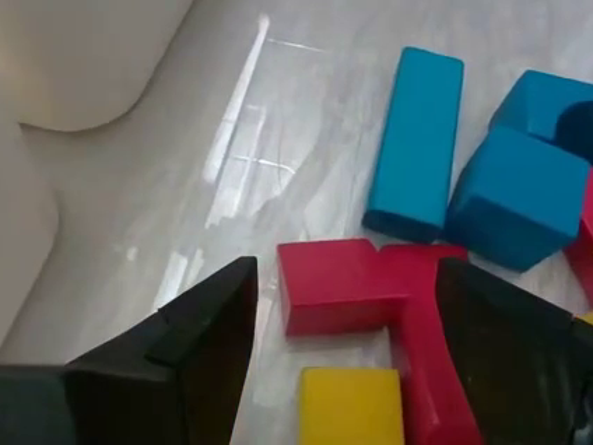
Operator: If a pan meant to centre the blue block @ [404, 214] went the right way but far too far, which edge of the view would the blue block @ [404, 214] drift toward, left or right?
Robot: Left
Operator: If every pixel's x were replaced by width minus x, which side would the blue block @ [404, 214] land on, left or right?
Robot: Left
